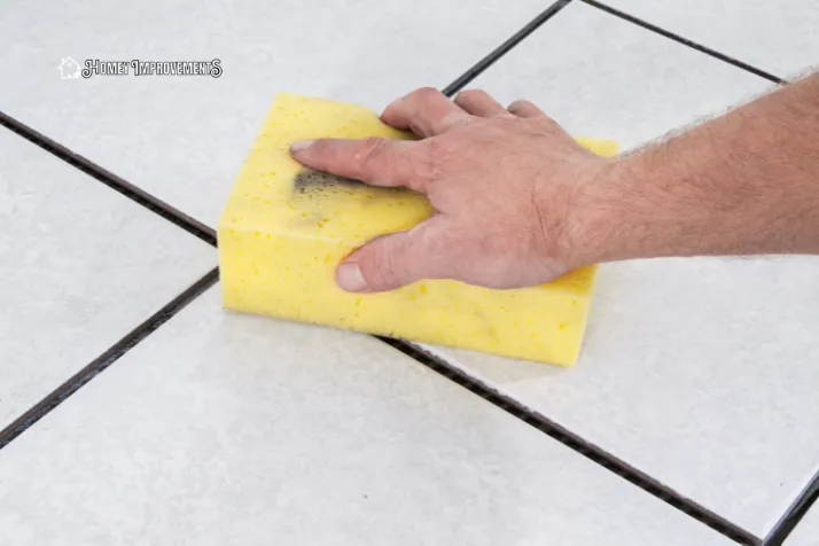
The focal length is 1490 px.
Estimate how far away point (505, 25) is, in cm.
112.3
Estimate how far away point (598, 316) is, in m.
0.907
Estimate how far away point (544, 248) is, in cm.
81.7
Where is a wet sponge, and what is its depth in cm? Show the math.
Position in the image: (349, 215)
Edges: (235, 187), (579, 345)
Span in pixels = √((579 - 235)² + (345 - 187)²) = 379 px
True span ≈ 22.0 cm
Distance = focal length · true span / span in pixels = 1490 · 22.0 / 379 = 86.5 cm
